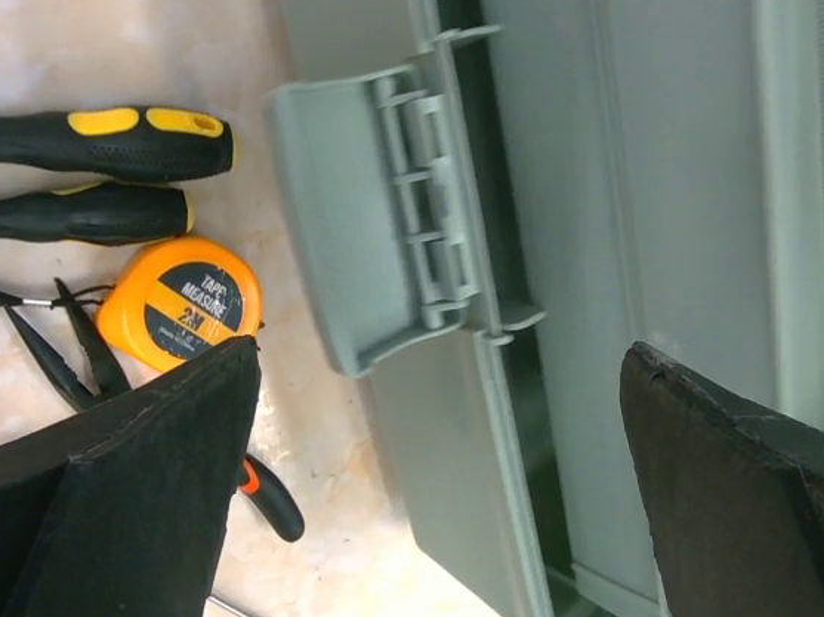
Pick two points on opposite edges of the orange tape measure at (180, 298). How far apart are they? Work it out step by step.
Real span ≈ 6.4 cm
Endpoints: (100, 332), (252, 269)
Span in pixels = √((252 - 100)² + (332 - 269)²) = 165 px
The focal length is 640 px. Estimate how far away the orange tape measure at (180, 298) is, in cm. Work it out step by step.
Depth = focal length × real span / span in pixels = 640 × 6.4 / 165 = 24.8 cm
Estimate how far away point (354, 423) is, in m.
0.34
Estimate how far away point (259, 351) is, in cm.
30.4
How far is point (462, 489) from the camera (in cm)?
26.2
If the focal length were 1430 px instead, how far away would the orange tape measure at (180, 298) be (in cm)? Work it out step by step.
Depth = focal length × real span / span in pixels = 1430 × 6.4 / 165 = 55.5 cm
